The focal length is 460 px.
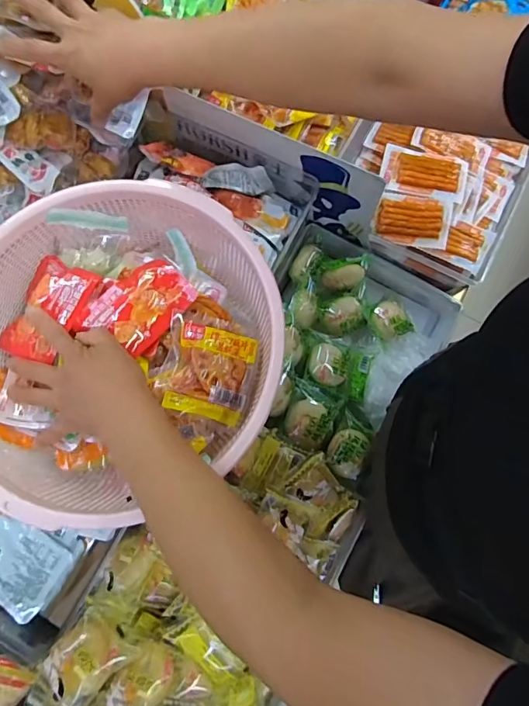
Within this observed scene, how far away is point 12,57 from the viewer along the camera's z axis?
450 millimetres

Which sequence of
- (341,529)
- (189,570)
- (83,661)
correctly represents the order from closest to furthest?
(189,570), (83,661), (341,529)

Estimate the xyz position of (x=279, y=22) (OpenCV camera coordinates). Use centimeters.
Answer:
(1.1, -24.1, 33.4)

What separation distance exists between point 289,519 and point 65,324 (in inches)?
12.13

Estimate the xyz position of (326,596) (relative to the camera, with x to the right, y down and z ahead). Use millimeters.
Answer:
(36, 143, 270)

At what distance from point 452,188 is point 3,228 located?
564mm

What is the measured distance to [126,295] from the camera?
1.499 feet

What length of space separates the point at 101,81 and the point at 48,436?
0.34 m

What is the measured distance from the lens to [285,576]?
0.27 metres

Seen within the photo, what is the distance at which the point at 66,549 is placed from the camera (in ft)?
1.64

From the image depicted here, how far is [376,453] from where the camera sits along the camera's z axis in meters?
0.55

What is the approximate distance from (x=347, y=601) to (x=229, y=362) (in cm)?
24.1

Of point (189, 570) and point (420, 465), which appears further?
point (420, 465)

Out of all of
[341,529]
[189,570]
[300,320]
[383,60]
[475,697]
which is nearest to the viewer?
[475,697]

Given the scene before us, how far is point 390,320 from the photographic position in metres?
0.65

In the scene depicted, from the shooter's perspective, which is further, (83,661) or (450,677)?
(83,661)

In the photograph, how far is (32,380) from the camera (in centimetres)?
44.2

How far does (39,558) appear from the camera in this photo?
19.46 inches

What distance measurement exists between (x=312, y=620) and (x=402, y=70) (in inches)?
13.91

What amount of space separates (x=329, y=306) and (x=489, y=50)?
1.273 ft

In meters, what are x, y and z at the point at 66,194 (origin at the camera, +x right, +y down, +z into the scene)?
(-0.192, -0.154, 0.445)

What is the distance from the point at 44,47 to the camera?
17.37 inches

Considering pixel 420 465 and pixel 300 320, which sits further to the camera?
pixel 300 320
